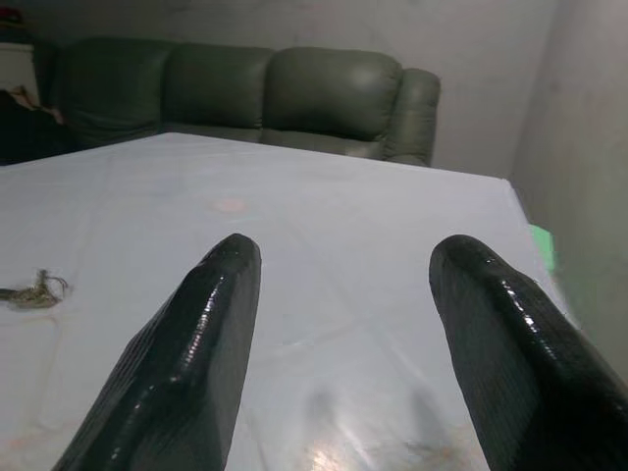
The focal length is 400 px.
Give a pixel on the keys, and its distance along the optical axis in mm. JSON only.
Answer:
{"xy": [29, 289], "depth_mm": 299}

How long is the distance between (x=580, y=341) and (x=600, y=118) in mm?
1145

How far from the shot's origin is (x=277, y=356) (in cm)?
25.3

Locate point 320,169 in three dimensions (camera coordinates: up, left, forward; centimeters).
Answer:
(12.1, -1.6, 79.0)

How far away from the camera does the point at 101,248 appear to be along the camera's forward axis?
375 millimetres

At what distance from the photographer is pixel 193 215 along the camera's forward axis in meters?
0.471

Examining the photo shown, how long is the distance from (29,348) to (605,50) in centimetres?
128.9

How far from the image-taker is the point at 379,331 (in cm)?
28.6

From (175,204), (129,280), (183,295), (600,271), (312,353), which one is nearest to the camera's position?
(183,295)

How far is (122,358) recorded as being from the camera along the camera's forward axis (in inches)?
2.45

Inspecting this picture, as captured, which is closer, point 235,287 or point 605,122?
point 235,287

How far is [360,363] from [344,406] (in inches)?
1.48

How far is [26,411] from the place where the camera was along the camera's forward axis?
0.672 feet

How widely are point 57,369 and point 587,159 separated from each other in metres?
1.147

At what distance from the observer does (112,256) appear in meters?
0.362

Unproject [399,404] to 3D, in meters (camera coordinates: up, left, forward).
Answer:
(-0.098, -0.049, 0.225)

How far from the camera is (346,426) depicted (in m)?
0.208
